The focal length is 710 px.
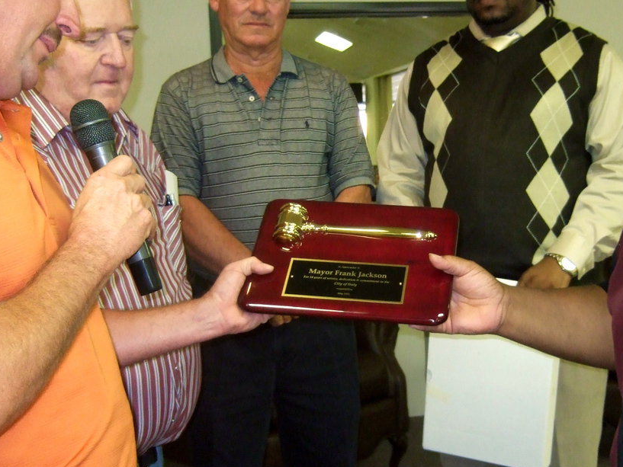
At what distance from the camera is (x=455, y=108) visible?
2.20 m

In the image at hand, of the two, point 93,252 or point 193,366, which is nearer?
point 93,252

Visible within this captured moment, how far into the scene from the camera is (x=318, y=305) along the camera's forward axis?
4.46ft

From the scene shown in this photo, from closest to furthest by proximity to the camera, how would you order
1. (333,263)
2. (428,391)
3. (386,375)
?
1. (333,263)
2. (428,391)
3. (386,375)

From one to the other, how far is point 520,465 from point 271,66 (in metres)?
1.43

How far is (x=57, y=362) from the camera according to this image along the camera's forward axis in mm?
928

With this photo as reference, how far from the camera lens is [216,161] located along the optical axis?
7.31 feet

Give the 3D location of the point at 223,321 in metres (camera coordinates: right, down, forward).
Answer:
(-0.18, 0.18, 1.48)

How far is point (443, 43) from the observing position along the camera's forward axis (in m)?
2.37

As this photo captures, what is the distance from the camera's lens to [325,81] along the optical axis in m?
2.34

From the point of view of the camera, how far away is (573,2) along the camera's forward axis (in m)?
3.70

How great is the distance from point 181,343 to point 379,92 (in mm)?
2472

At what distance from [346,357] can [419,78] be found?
953mm

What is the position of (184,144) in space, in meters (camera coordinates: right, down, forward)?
(-0.40, -0.28, 2.23)

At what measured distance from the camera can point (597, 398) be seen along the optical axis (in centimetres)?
206

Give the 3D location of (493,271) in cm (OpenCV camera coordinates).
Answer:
(54, 11, 208)

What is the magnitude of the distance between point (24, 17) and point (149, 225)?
356 millimetres

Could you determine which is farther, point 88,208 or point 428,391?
point 428,391

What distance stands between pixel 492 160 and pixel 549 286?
0.42m

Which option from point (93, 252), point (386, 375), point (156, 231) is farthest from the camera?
point (386, 375)

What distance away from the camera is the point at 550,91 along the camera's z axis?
2.10 metres

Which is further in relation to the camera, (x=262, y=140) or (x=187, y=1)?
(x=187, y=1)

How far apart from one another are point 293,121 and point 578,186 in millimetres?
906
